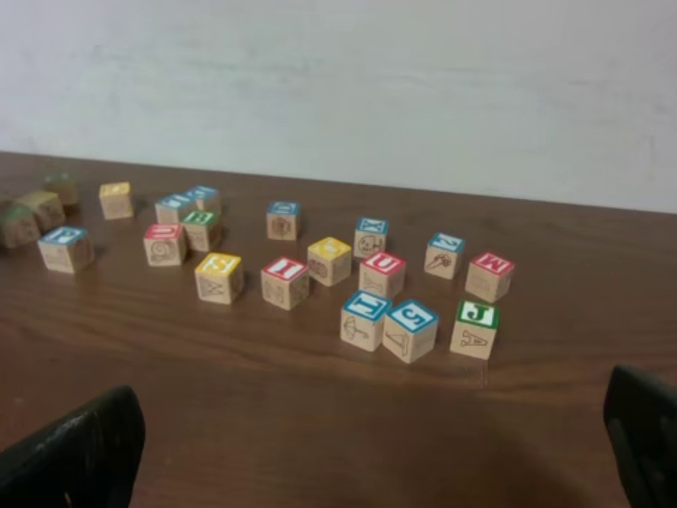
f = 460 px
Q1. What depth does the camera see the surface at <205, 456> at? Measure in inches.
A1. Approximately 10.8 inches.

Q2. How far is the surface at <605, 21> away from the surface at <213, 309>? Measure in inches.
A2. 20.0 inches or so.

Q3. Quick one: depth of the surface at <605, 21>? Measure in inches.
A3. Looks like 19.0 inches.

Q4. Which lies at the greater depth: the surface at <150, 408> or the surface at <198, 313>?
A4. Looks like the surface at <198, 313>.

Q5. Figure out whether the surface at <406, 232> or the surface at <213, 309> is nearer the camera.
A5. That's the surface at <213, 309>.

